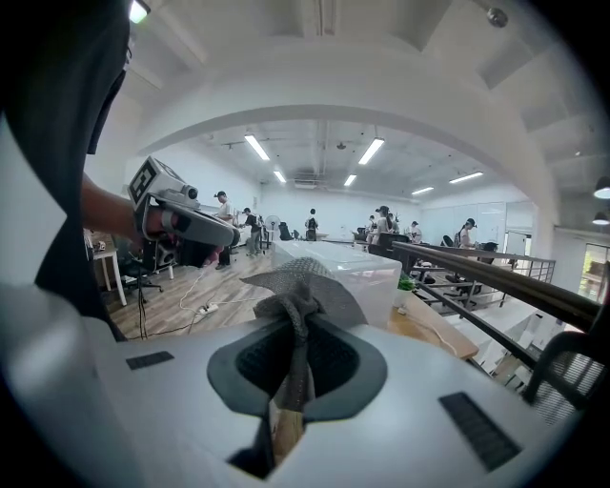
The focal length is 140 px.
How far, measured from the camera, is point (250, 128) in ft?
8.90

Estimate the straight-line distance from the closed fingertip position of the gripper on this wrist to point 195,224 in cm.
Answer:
14.6

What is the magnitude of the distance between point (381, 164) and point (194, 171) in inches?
222.42

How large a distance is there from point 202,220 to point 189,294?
2.39 metres

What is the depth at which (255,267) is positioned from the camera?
3.42m

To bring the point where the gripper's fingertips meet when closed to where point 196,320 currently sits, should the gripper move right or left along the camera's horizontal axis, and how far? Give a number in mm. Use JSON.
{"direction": "left", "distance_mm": 1202}

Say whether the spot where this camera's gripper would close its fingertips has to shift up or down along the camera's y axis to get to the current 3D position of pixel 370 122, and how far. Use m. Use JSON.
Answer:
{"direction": "up", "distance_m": 1.205}

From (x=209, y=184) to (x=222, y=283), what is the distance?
8.773 feet

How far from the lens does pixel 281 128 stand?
2881 mm

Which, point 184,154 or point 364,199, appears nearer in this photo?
point 184,154

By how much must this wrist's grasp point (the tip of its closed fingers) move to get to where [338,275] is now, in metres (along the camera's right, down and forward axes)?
(0.078, 0.020, 0.188)

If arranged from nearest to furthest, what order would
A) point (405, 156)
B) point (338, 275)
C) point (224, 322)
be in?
point (338, 275), point (224, 322), point (405, 156)

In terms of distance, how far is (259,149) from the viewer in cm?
289.7

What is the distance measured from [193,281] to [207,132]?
233.5cm

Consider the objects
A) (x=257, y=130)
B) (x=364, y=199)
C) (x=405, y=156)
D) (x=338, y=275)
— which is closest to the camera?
(x=338, y=275)

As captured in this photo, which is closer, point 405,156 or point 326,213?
point 405,156

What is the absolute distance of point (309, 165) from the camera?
5.08 metres

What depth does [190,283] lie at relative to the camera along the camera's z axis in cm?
204.7

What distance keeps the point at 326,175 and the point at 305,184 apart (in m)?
0.95

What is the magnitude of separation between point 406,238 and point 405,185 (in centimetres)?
588.2

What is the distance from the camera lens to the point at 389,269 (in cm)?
36.8

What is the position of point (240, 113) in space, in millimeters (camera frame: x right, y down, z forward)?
(-624, -1242, 1054)

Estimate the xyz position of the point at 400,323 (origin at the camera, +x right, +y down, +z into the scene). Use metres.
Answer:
(0.382, 0.328, 0.467)

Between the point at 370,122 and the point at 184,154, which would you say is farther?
the point at 184,154

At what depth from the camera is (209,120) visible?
42.00 inches

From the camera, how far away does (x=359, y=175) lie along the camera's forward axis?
5.56 metres

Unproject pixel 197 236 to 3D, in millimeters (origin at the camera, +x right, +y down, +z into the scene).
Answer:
(-128, -6, 149)
